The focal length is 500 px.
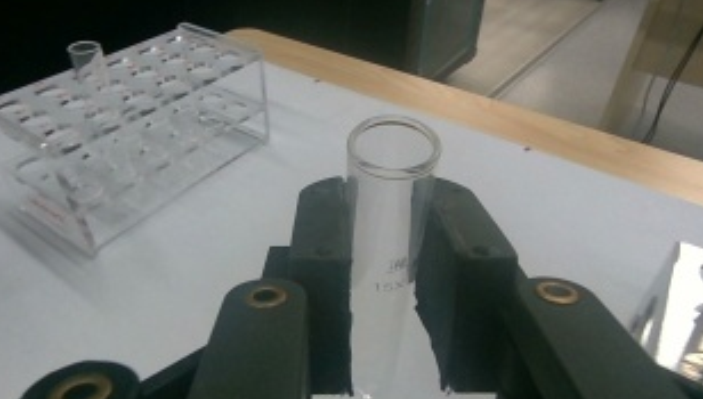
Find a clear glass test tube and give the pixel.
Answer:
[384,235]

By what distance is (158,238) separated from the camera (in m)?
0.293

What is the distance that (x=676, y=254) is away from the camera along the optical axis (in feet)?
0.626

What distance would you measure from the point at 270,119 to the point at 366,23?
1.136 m

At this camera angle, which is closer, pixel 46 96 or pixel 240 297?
pixel 240 297

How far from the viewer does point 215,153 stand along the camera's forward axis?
14.17 inches

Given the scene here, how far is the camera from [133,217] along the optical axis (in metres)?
0.303

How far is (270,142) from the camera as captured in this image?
0.379 meters

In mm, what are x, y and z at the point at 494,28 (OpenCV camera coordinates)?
(712, -851, 2525)

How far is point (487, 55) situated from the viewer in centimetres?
224.8

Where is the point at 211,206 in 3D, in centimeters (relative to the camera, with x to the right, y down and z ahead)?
(-9.0, 0.5, 31.8)

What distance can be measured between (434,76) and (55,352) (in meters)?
1.726

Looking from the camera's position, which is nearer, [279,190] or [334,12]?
[279,190]

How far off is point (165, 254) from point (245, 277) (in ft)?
0.169

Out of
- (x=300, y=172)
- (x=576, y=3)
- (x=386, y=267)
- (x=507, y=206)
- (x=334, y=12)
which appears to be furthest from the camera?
(x=576, y=3)

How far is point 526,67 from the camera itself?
85.58 inches

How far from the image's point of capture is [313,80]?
46.7 centimetres

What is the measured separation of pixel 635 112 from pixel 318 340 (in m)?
1.947
